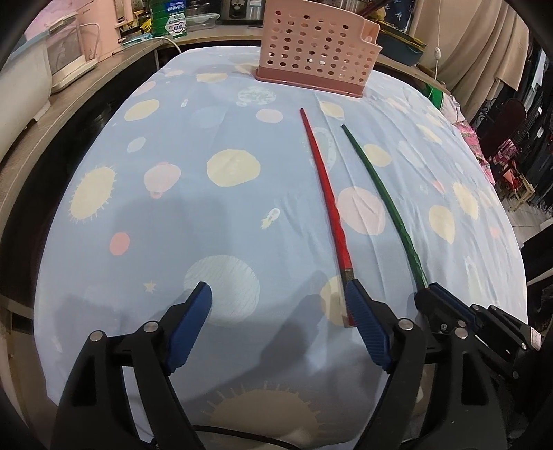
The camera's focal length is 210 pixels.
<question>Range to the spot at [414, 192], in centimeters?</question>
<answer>19.1 cm</answer>
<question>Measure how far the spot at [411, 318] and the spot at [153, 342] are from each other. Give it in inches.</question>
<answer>6.5 in</answer>
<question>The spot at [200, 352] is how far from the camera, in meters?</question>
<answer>0.104 m</answer>
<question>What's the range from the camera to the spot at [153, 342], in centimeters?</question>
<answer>6.2 cm</answer>
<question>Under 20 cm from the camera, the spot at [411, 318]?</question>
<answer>Yes</answer>
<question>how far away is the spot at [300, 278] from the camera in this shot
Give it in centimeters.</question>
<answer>13.6 cm</answer>
